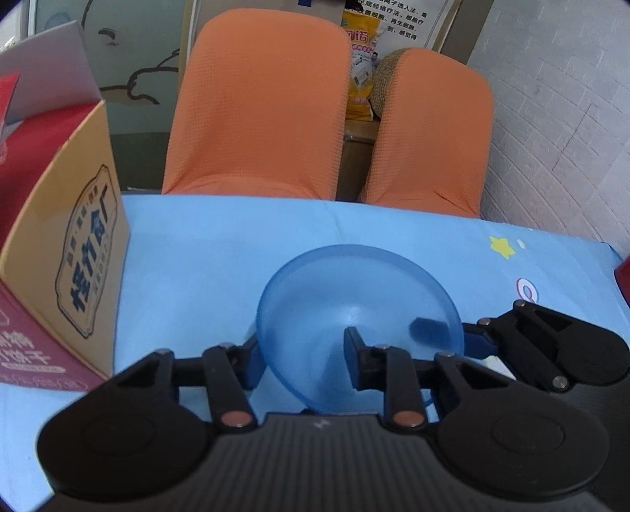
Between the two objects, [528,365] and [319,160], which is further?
[319,160]

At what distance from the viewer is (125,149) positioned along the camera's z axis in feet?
3.295

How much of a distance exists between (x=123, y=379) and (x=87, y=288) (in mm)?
72

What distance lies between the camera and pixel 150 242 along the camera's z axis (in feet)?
0.621

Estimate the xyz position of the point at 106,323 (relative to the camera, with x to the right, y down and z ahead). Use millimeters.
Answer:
(-122, 34, 129)

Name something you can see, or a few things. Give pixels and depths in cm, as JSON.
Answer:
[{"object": "blue tablecloth", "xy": [189, 252], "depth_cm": 19.2}]

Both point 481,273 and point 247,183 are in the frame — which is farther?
point 247,183

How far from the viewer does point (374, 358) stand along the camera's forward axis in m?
0.102

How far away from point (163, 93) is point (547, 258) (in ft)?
4.227

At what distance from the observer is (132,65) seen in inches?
29.43

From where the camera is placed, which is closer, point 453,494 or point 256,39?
point 453,494

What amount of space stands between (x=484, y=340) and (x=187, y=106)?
0.635 m

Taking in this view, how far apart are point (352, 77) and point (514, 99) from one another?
56.0 centimetres

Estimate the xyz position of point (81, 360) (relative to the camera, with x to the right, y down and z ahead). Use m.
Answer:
(-0.109, 0.044, 0.091)

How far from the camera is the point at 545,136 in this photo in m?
0.633

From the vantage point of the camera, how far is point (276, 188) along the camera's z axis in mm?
630

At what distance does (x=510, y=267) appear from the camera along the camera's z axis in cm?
27.9

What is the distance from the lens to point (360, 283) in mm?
161
